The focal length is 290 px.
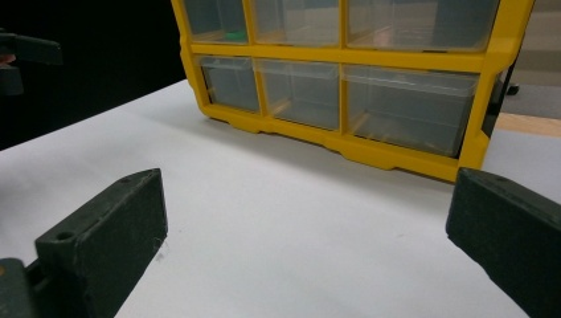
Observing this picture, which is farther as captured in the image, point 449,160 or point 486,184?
point 449,160

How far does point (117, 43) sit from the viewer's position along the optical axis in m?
1.220

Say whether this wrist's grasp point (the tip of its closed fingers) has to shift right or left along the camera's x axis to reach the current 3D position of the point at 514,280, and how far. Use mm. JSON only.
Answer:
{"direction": "right", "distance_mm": 50}

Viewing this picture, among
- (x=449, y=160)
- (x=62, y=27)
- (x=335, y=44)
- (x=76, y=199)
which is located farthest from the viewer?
(x=62, y=27)

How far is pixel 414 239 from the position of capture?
224mm

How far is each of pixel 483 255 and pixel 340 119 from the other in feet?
0.818

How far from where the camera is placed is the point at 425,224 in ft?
0.773

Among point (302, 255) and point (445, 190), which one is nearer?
point (302, 255)

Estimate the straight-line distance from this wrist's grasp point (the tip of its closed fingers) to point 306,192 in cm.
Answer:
18.0

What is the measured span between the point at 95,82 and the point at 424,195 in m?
1.280

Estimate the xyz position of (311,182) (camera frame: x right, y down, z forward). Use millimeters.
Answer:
(33, 25, 303)

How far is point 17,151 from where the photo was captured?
0.469 meters

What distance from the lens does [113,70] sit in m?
1.211

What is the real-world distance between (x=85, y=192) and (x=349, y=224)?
0.307 m

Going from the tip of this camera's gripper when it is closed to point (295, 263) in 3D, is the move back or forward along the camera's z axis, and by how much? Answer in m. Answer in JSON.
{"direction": "forward", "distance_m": 0.108}

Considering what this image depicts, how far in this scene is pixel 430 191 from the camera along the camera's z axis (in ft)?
0.879

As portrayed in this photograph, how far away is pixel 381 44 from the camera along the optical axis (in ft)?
0.843

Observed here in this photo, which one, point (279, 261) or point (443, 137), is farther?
point (443, 137)

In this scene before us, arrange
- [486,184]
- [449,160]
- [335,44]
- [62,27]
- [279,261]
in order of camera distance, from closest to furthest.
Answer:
[486,184] → [279,261] → [449,160] → [335,44] → [62,27]

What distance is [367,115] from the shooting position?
30.5cm

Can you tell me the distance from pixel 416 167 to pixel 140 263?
26.4 centimetres

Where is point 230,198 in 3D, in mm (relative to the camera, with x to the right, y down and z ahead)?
(-51, 41, 298)

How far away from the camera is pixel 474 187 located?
0.080 meters

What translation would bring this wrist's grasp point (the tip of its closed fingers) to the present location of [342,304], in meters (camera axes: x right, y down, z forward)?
(0.032, 0.089, 0.077)

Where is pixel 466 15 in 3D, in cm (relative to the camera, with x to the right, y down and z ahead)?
(13.8, -10.6, 21.0)

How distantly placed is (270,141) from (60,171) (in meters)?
0.293

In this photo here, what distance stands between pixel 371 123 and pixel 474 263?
0.158 m
